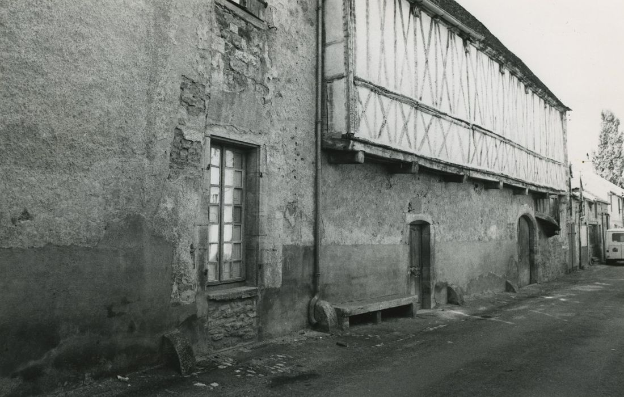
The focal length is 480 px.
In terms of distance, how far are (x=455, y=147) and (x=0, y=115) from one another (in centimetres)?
888

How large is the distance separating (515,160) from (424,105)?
5.81 metres

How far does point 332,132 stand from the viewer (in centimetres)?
758

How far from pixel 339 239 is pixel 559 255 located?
46.9 feet

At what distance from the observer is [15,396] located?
4.05 meters

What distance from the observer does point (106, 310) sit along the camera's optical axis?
4770 mm

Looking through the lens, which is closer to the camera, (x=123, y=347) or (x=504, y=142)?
(x=123, y=347)

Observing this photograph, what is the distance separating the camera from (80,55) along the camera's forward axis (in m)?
4.59

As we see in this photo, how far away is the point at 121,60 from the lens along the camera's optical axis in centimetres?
495

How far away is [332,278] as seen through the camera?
7.83 m

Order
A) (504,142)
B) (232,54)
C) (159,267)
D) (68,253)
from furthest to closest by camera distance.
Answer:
1. (504,142)
2. (232,54)
3. (159,267)
4. (68,253)

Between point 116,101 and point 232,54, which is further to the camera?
point 232,54

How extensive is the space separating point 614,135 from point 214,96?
156 feet

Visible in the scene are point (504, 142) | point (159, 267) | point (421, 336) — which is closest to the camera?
point (159, 267)

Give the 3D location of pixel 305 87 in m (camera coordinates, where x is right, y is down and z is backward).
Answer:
(-0.10, -1.75, -7.47)

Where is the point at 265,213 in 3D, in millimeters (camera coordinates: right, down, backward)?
(-658, 211, -6688)

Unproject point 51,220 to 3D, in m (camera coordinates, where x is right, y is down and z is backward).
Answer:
(-2.39, 0.21, -4.37)

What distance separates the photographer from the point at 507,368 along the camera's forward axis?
5.56 meters

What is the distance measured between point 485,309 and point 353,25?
666 cm

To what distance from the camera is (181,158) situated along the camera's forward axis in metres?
5.56

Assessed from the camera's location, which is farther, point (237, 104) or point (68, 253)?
point (237, 104)

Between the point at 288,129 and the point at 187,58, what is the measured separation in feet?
6.43

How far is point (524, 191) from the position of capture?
1470 cm
